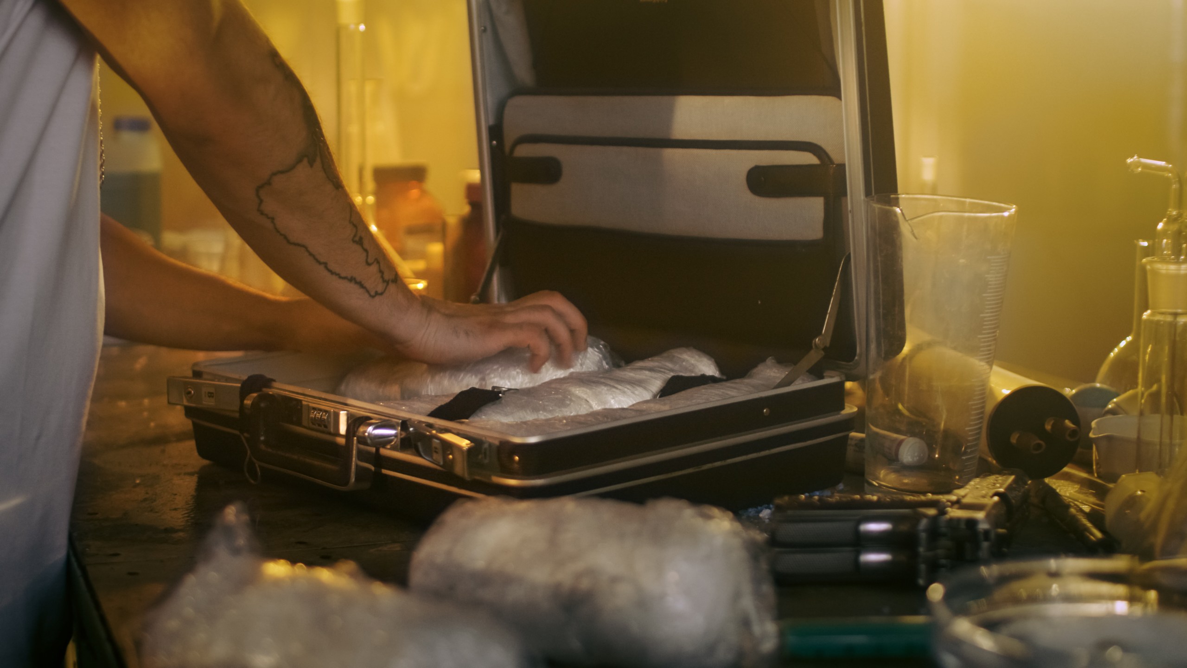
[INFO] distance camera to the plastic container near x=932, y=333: 1.030 metres
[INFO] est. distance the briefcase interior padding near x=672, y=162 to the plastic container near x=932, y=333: 0.307 metres
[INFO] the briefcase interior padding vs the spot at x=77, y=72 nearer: the spot at x=77, y=72
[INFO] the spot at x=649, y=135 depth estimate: 1.262 metres
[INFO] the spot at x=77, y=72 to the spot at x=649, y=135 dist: 0.473 metres
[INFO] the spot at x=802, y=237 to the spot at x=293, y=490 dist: 0.435 metres
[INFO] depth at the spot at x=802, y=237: 1.168 metres
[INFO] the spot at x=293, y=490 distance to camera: 1.088 metres
